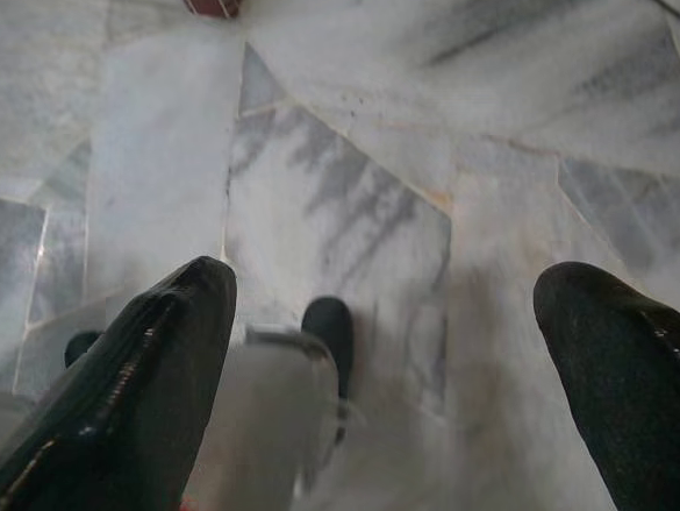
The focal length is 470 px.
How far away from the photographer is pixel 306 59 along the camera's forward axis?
2.206 ft

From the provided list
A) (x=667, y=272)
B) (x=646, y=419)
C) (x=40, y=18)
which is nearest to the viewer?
(x=646, y=419)

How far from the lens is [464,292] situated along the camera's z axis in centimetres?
62.9

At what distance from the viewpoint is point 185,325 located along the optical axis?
0.073 meters

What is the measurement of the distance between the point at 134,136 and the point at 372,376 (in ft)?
1.569

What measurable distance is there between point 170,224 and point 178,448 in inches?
25.07

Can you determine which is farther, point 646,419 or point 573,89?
point 573,89

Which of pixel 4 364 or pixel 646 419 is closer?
pixel 646 419

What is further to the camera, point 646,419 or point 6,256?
point 6,256

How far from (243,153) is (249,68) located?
0.410ft

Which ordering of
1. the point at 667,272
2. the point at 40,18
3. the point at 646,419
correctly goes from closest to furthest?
the point at 646,419 → the point at 667,272 → the point at 40,18

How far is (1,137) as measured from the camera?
69.5 cm

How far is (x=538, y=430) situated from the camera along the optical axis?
607 millimetres

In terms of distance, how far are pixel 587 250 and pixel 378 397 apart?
0.342 metres

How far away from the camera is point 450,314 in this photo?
2.059 feet

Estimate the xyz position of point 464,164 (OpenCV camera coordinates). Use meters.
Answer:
(0.171, -0.124, 0.643)

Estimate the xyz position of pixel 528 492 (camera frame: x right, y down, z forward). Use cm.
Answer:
(24.4, 30.7, 60.2)

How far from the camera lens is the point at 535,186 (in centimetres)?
63.4

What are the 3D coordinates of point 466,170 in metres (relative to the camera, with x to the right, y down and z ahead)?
(0.174, -0.116, 0.643)

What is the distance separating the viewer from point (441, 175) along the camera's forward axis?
2.115ft

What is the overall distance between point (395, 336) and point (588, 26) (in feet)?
1.667

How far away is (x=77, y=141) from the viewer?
2.252 ft

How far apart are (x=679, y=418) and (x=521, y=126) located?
0.648 m
